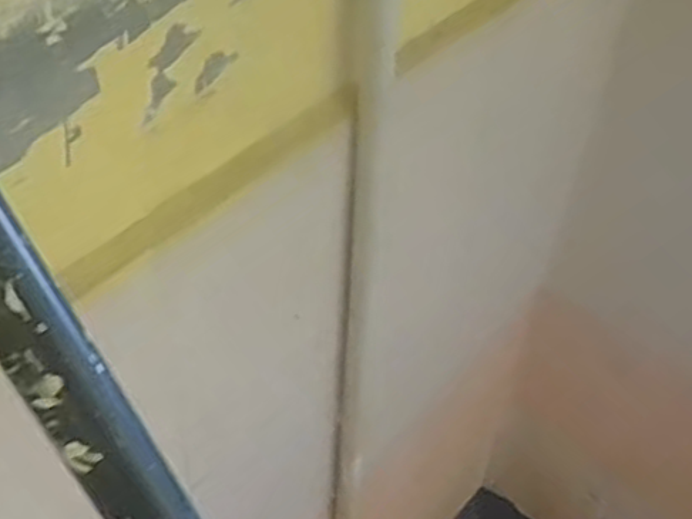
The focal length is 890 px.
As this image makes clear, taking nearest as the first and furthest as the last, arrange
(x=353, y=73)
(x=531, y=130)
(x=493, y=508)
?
(x=353, y=73)
(x=531, y=130)
(x=493, y=508)

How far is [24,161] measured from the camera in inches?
15.44

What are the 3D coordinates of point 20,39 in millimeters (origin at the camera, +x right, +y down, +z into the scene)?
(-129, -88, 362)

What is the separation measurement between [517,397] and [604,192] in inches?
16.06

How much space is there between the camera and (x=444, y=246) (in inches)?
46.13

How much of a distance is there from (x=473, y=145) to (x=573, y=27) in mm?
210

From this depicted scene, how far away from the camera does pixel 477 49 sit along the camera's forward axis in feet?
3.213

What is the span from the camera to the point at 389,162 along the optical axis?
1149 mm

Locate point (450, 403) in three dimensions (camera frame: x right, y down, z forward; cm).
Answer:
(15.9, 21.8, 133.5)

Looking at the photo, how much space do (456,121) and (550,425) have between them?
1.691ft

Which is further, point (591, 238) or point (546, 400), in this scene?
point (546, 400)

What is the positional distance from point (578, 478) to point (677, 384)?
28.9cm

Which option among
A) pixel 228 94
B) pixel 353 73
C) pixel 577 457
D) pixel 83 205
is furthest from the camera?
pixel 577 457

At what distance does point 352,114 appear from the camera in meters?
0.557

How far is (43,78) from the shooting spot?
1.246 ft

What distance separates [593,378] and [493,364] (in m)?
0.143

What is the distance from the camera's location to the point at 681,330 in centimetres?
106.5

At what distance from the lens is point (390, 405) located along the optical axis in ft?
4.456

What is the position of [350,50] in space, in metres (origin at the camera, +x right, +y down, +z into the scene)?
(0.003, -0.124, 0.532)

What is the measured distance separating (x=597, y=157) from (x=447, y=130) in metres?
0.185

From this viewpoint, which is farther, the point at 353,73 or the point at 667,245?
the point at 667,245

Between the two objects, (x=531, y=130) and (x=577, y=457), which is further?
(x=577, y=457)

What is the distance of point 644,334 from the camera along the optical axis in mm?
1105
